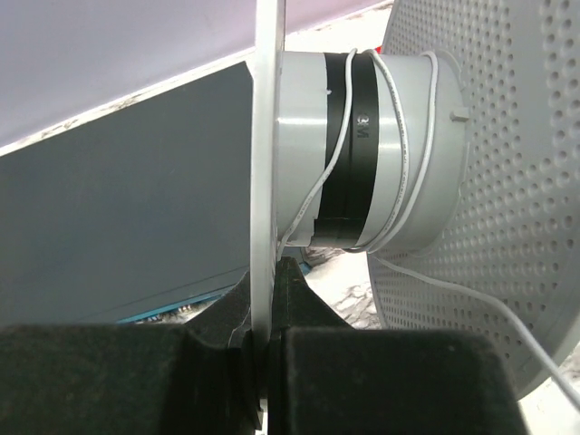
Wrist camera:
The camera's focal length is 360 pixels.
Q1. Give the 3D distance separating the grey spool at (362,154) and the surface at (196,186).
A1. It comes to 35.2 centimeters.

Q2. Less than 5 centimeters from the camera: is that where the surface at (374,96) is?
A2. No

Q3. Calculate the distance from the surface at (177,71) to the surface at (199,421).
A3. It's about 58.8 centimeters.

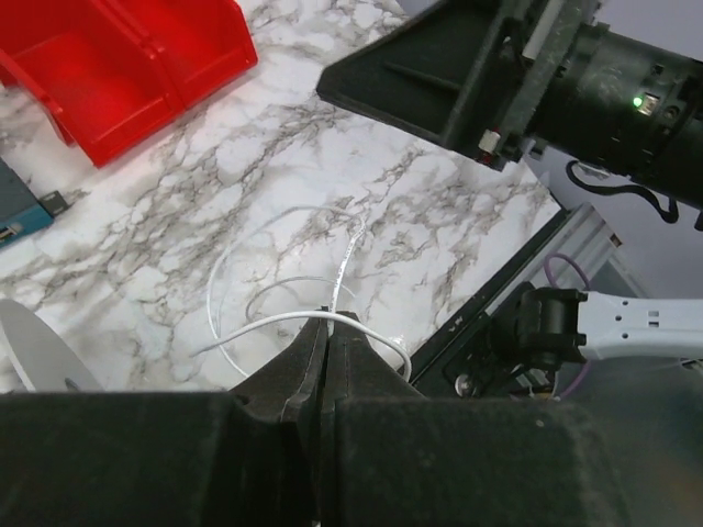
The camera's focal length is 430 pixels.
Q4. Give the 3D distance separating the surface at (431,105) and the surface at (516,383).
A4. It comes to 48.5 centimeters.

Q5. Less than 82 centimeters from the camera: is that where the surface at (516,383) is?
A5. Yes

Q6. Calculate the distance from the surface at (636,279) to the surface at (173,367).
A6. It's about 71.7 centimeters.

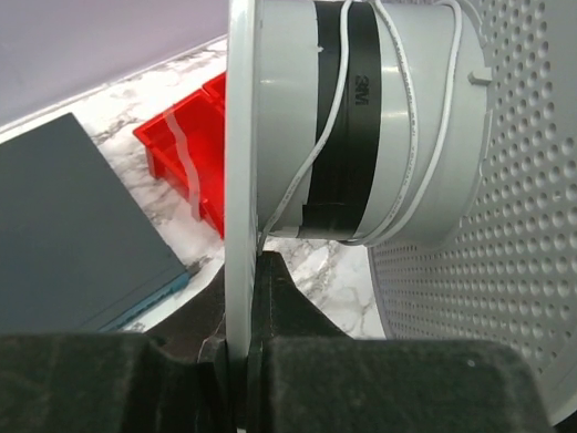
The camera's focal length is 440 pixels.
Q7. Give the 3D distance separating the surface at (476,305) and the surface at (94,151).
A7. It comes to 56.1 centimeters.

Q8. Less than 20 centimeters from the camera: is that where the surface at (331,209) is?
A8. Yes

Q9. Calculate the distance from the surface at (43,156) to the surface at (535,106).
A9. It's about 59.5 centimeters.

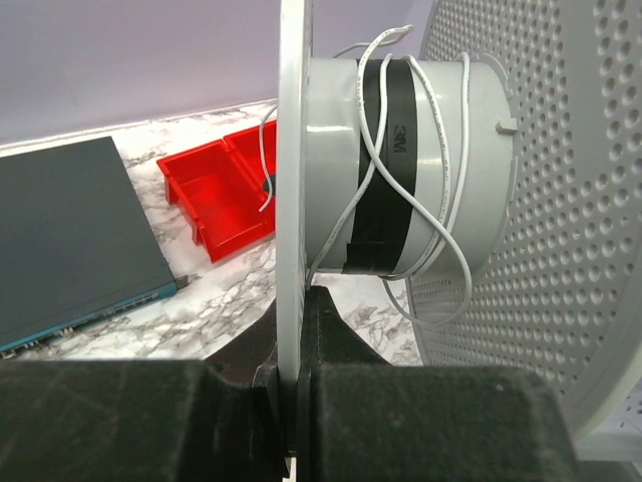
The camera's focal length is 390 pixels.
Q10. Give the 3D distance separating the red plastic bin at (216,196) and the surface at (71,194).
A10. It comes to 22.3 centimeters.

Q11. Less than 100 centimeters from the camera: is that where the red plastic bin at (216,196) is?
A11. Yes

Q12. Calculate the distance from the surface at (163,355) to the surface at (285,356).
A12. It's about 56.3 centimeters.

